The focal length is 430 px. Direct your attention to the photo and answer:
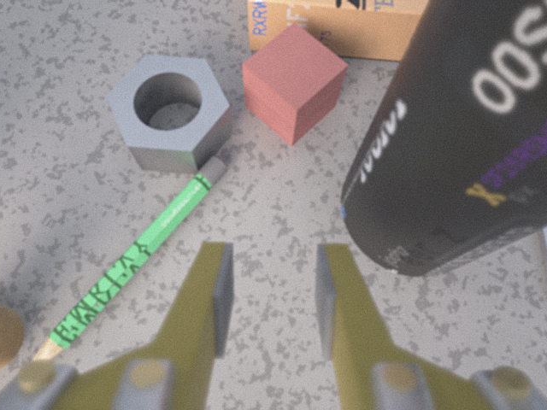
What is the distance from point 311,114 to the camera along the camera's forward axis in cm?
16.0

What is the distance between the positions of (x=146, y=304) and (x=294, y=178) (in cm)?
7.1

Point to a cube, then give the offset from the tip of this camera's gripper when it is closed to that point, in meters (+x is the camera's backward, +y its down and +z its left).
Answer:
[292, 83], offset (-0.042, -0.059, -0.006)

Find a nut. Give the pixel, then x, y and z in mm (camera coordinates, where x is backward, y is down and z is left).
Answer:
(161,91), at (-166, -44, 43)

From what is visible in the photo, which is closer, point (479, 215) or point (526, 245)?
point (479, 215)

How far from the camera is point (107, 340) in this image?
0.473 ft

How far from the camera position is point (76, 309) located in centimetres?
14.0

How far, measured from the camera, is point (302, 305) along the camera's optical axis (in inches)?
5.90

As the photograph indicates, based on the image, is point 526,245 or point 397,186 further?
point 526,245

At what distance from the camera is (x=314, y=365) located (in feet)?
0.47

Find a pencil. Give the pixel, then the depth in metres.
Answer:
(131, 260), 0.146 metres

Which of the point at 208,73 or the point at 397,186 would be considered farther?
the point at 208,73

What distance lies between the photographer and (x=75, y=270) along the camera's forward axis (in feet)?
0.50

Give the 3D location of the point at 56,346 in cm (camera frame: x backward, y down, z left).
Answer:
(-13.7, 4.5, 7.0)

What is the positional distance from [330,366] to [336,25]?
0.13 metres

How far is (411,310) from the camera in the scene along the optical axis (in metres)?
0.15

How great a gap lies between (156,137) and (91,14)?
0.09 metres

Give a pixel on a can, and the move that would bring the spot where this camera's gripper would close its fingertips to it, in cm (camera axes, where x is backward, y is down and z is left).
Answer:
(494, 131), offset (3.9, -2.8, -3.5)

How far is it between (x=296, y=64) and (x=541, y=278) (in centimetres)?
11.8

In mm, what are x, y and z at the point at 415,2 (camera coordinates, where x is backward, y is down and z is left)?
(-161, -76, -54)

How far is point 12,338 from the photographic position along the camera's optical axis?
0.14 metres
